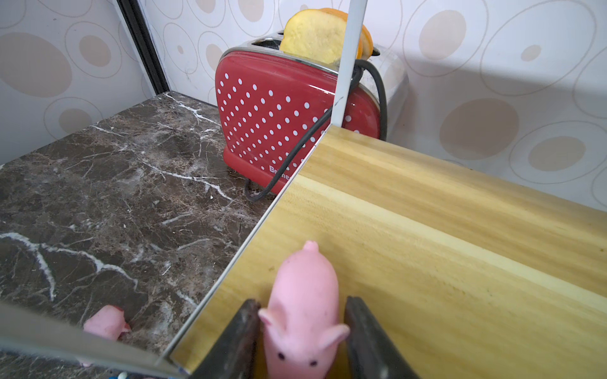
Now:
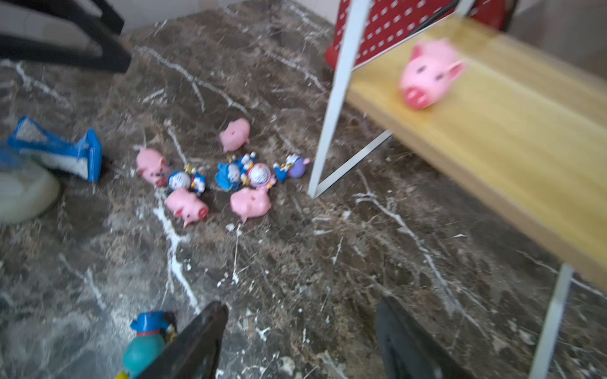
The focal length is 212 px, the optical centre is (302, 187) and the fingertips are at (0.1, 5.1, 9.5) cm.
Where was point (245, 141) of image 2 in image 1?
[121, 333]
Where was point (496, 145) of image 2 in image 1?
out of view
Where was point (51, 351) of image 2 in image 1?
out of view
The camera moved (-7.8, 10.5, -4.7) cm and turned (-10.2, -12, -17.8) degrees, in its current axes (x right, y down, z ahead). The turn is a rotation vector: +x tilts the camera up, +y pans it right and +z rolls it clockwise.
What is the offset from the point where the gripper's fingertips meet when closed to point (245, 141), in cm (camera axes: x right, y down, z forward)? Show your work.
Match in image 1: (121, 333)
Lens distortion: small, but non-square pixels can throw off triangulation
Estimated depth ~ 32.0 cm
Right of the camera ~ -8.6 cm
Down from the camera ~ -6.5 cm
Offset = (right, down, depth) - fingertips = (-8.6, -6.5, 32.0) - (0.1, 5.1, 9.5) = (-8.7, -11.6, 22.5) cm
Between the fingers? no
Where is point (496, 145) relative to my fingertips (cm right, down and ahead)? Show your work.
Match in image 1: out of view, so can't triangulate
Estimated depth ~ 13.3 cm
Right of the camera = (x - centre x) * depth / focal length = (496 - 302) * 13.3 / 212 = 12.2 cm
Down from the camera = (y - centre y) * depth / focal length = (145 - 187) * 13.3 / 212 = -2.6 cm
Offset = (right, down, depth) - fingertips = (12.2, -2.6, 13.3) - (0.1, 5.1, 9.5) = (12.1, -7.7, 3.8) cm
Between the fingers? no
